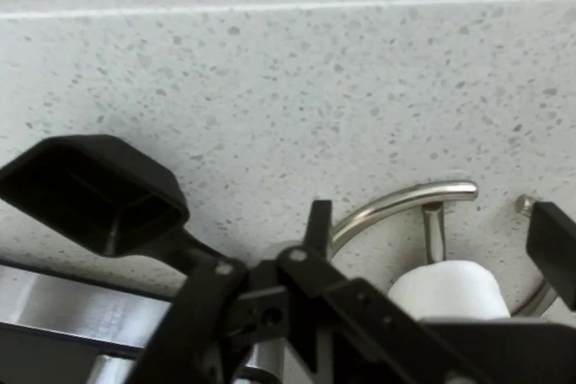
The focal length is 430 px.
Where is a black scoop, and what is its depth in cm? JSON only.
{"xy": [95, 189], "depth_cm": 17.4}
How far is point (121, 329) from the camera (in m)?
0.192
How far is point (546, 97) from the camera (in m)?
0.170
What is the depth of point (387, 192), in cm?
19.4
